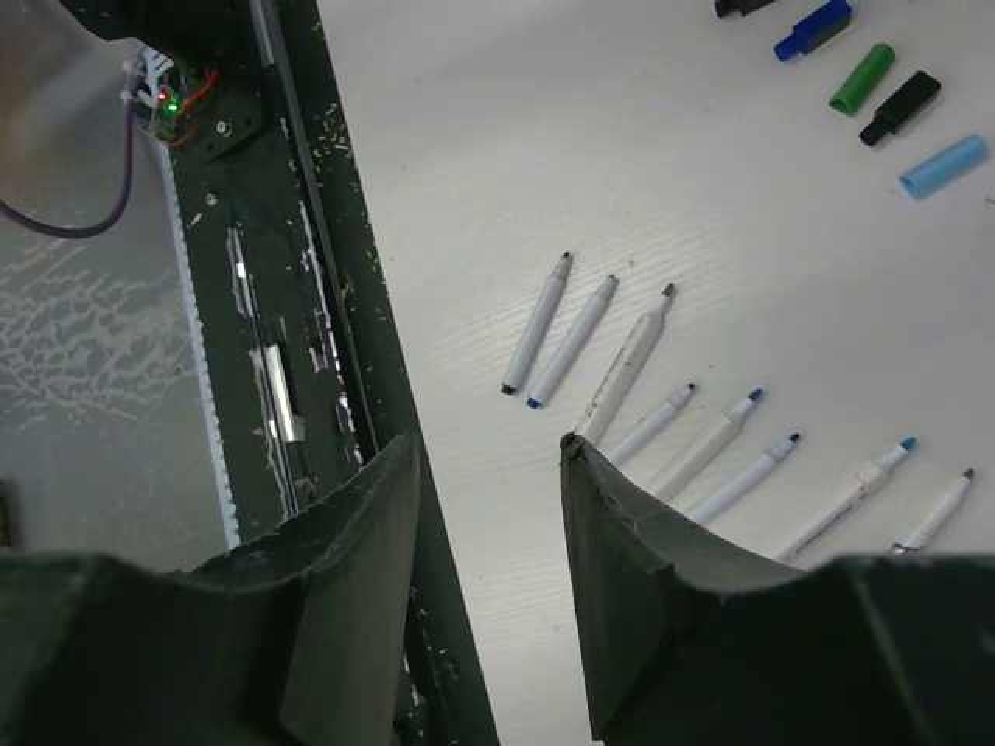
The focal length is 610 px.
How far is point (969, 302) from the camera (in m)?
0.262
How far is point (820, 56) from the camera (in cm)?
29.5
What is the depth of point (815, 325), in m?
0.286
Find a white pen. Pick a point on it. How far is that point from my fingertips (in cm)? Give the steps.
Where the fingertips would meet: pixel (489, 443), depth ≈ 14.9 cm
White pen: pixel (596, 306), depth ≈ 32.9 cm
Forward = object depth - fingertip depth = 32.9 - 14.9 = 18.0 cm
Right of the fingertips ≈ 5.5 cm
Down from the fingertips ≈ -5.4 cm
Distance = sqrt(forward^2 + right^2 + down^2) = sqrt(18.0^2 + 5.5^2 + (-5.4)^2) = 19.6 cm
